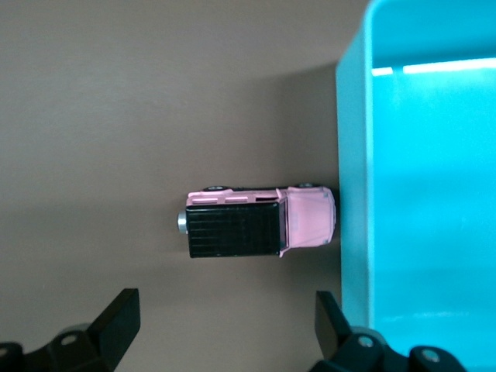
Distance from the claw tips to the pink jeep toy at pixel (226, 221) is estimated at 0.062m.
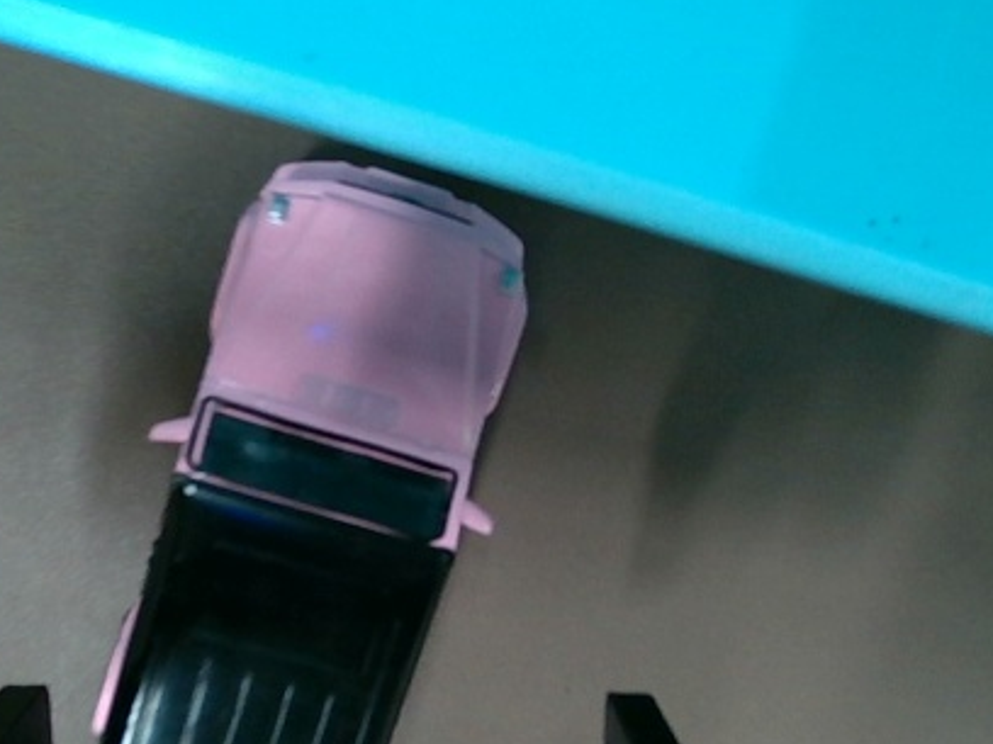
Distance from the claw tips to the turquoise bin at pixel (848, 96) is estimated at 0.140m.
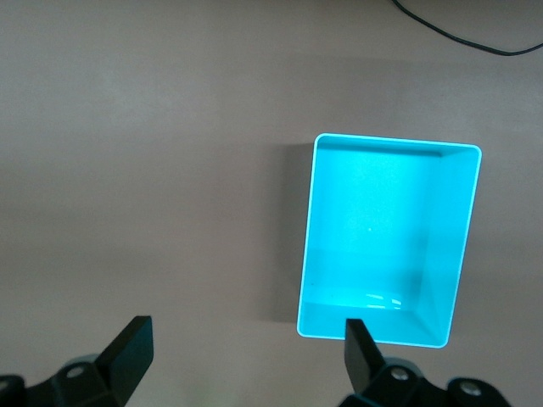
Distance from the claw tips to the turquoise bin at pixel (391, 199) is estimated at 0.447m.
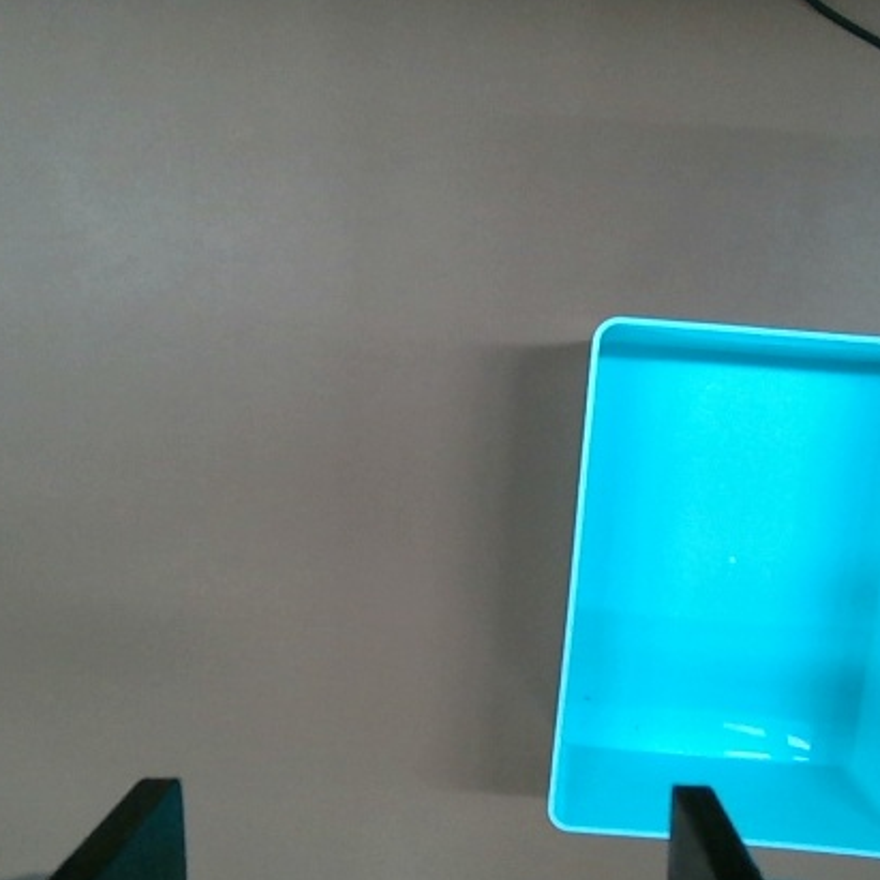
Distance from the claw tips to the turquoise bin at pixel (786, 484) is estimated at 0.447m.
